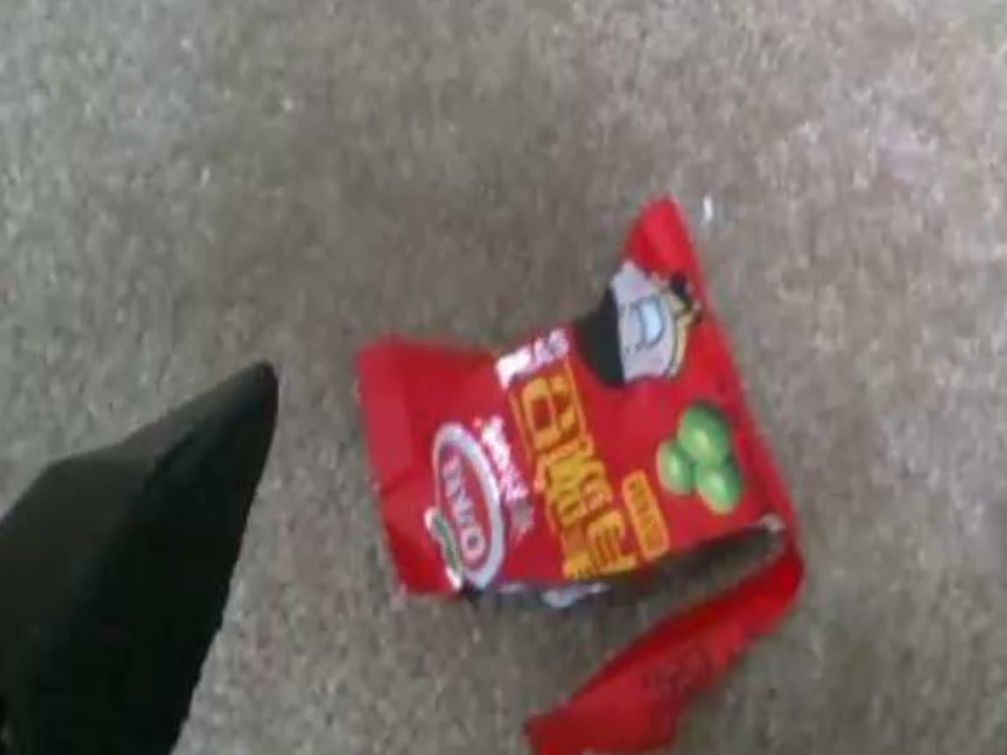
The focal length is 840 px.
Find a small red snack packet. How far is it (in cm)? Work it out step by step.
Position in the image: (565, 462)
Endpoints: (397, 573), (759, 436)
Size in pixels = √((759 − 397)² + (573 − 436)²) = 387 px
Physical size ≈ 6.5 cm
Distance from the camera = focal length × physical size ÷ size in pixels = 840 × 6.5 ÷ 387 = 14.1 cm
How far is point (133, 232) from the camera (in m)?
0.173
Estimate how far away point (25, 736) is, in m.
0.068
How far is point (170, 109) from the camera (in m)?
0.181
